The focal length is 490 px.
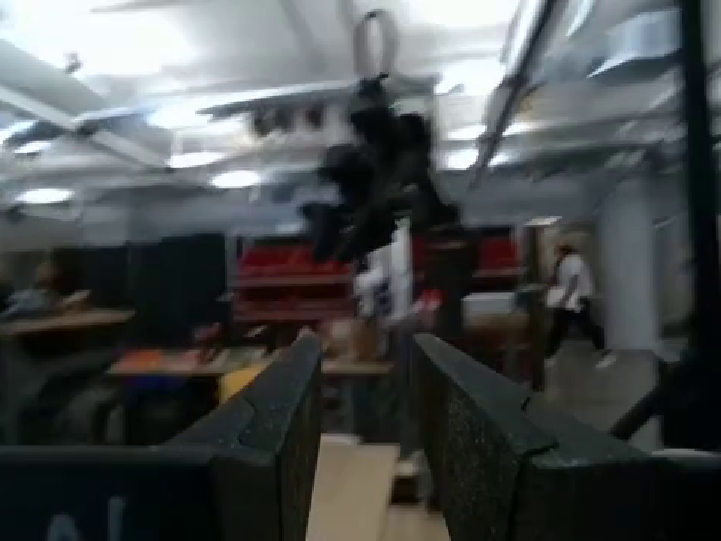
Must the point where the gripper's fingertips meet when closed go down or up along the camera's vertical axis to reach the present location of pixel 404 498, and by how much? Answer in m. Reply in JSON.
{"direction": "down", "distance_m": 0.344}

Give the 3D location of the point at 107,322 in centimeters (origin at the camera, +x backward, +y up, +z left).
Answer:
(-368.3, -40.7, 199.0)

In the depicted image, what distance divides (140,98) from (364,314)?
2.750 meters

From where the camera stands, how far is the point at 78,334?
11.804ft

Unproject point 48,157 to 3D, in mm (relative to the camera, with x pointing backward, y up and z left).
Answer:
(-4522, 1103, 3031)

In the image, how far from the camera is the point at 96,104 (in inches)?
154.36

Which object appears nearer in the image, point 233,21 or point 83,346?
point 233,21

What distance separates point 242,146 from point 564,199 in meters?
3.105

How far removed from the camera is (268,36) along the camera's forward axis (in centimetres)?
331.9

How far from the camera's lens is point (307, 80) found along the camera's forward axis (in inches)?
149.83

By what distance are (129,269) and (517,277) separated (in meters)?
3.046

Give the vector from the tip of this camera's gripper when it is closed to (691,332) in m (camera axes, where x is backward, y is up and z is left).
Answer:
(-0.603, -0.068, -0.466)

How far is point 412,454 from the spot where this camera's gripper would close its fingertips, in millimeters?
873

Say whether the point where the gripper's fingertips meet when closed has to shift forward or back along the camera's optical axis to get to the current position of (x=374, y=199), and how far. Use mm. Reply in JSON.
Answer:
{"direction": "forward", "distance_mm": 448}

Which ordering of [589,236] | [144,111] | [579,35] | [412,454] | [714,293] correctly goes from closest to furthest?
[714,293] → [412,454] → [579,35] → [144,111] → [589,236]

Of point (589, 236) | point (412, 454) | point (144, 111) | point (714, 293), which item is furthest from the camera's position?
point (589, 236)

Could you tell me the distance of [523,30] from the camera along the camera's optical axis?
3.154 meters

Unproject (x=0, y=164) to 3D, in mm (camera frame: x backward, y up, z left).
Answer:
(-4450, 1023, 3471)

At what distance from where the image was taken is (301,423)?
0.075 m

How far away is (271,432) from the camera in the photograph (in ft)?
0.207

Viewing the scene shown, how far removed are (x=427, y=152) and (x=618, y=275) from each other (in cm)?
427.6

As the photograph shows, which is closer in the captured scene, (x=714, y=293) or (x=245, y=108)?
(x=714, y=293)

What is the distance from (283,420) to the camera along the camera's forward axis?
0.067 m

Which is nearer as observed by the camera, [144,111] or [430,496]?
[430,496]

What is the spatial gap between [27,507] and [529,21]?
141.15 inches

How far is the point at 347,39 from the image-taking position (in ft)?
11.220

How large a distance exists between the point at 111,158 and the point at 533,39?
384.1 centimetres
